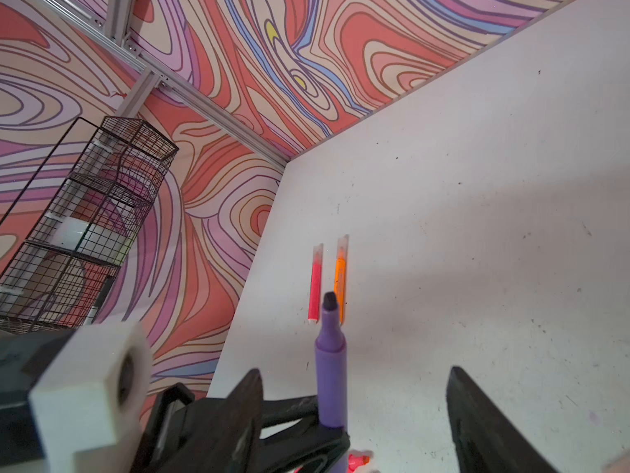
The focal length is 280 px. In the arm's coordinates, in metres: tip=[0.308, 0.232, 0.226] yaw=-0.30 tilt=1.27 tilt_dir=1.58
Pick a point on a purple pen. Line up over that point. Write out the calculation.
Purple pen: at (331, 343)
Spot straight below the gripper: (534, 424)
Offset right in the picture ≈ -0.017 m
Offset up in the picture ≈ 0.018 m
Picture right, in the arm's axes = (cos(yaw), sin(yaw)) = (cos(-0.30), sin(-0.30)) = (0.955, -0.296)
Picture up, in the arm's axes = (-sin(yaw), cos(yaw)) = (0.296, 0.955)
Move = offset right * picture right + offset up * picture up = -0.017 * (0.955, -0.296) + 0.018 * (0.296, 0.955) = (-0.011, 0.022) m
Goal = tip + move = (0.308, 0.232) + (-0.011, 0.022) = (0.297, 0.254) m
Distance to move = sqrt((-0.011)^2 + 0.022^2) = 0.025 m
Lined up to begin with (within 0.02 m)? 0.025 >= 0.02, so no
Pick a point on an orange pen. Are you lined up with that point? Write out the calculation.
Orange pen: at (342, 247)
Spot straight below the gripper: (534, 424)
Offset right in the picture ≈ -0.202 m
Offset up in the picture ≈ 0.246 m
Picture right, in the arm's axes = (cos(yaw), sin(yaw)) = (cos(-0.30), sin(-0.30)) = (0.955, -0.296)
Picture up, in the arm's axes = (-sin(yaw), cos(yaw)) = (0.296, 0.955)
Move = offset right * picture right + offset up * picture up = -0.202 * (0.955, -0.296) + 0.246 * (0.296, 0.955) = (-0.120, 0.295) m
Goal = tip + move = (0.308, 0.232) + (-0.120, 0.295) = (0.188, 0.527) m
Distance to move = sqrt((-0.120)^2 + 0.295^2) = 0.318 m
Lined up (within 0.02 m)? 0.318 >= 0.02, so no
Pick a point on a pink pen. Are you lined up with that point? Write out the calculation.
Pink pen: at (318, 249)
Spot straight below the gripper: (534, 424)
Offset right in the picture ≈ -0.267 m
Offset up in the picture ≈ 0.273 m
Picture right, in the arm's axes = (cos(yaw), sin(yaw)) = (cos(-0.30), sin(-0.30)) = (0.955, -0.296)
Picture up, in the arm's axes = (-sin(yaw), cos(yaw)) = (0.296, 0.955)
Move = offset right * picture right + offset up * picture up = -0.267 * (0.955, -0.296) + 0.273 * (0.296, 0.955) = (-0.174, 0.340) m
Goal = tip + move = (0.308, 0.232) + (-0.174, 0.340) = (0.134, 0.572) m
Distance to move = sqrt((-0.174)^2 + 0.340^2) = 0.382 m
Lined up (within 0.02 m)? 0.382 >= 0.02, so no
